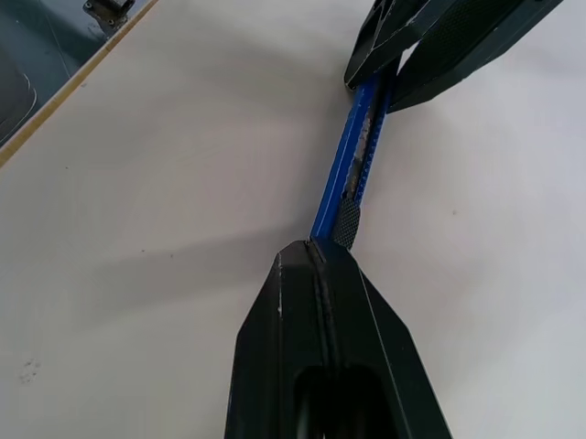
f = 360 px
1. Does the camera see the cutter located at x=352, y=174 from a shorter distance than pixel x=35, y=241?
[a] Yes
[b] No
b
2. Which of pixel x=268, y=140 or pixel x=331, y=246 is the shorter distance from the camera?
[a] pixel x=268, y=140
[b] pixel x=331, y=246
b
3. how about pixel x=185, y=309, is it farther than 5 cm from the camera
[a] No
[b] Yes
b
